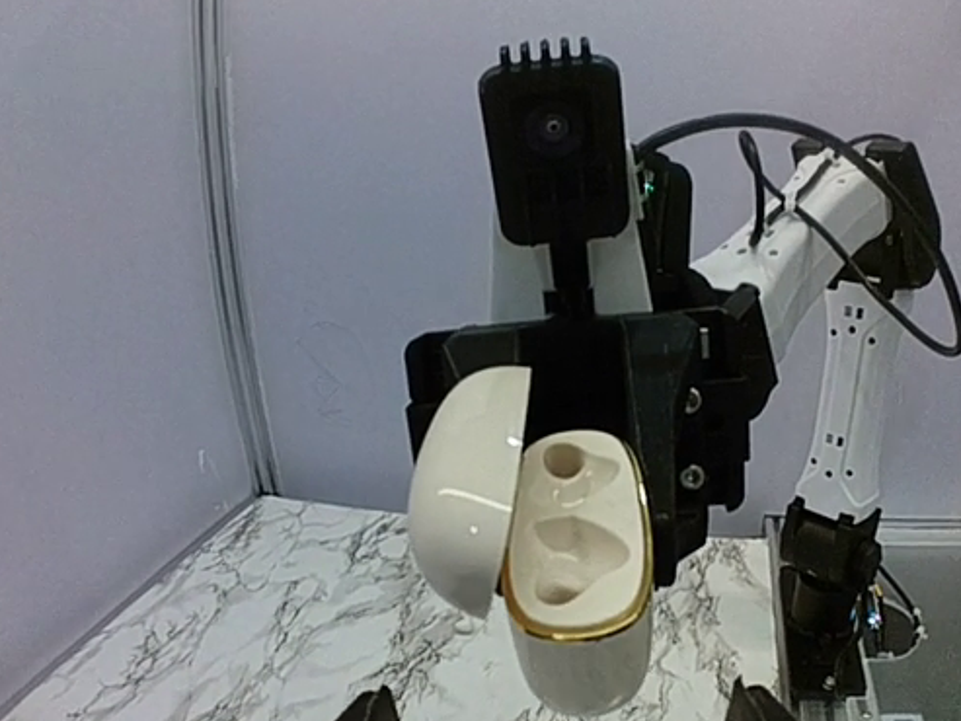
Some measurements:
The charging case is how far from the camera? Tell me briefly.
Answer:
The camera sees the charging case at a depth of 100 mm.
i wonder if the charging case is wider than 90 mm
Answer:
no
